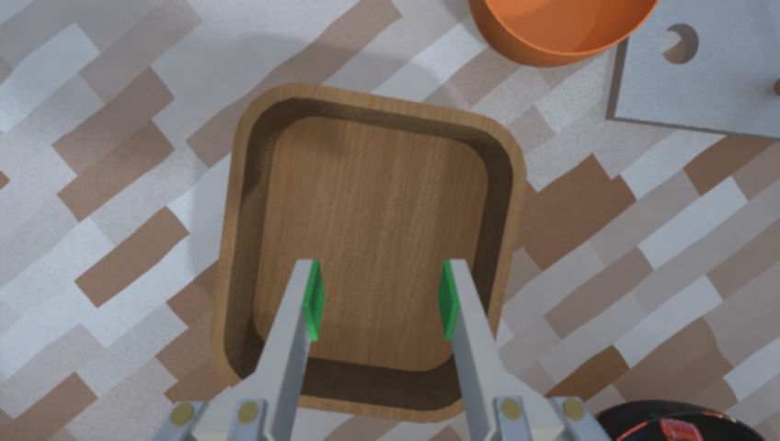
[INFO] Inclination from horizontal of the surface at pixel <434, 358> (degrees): 0 degrees
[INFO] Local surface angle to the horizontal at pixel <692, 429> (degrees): 49 degrees
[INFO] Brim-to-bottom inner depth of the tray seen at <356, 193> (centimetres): 3.8 centimetres
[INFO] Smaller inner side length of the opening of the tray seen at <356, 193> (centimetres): 13.5 centimetres
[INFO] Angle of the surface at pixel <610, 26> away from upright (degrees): 22 degrees
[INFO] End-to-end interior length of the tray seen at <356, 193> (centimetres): 15.3 centimetres
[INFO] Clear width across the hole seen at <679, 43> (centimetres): 2.4 centimetres
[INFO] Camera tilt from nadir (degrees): 5 degrees
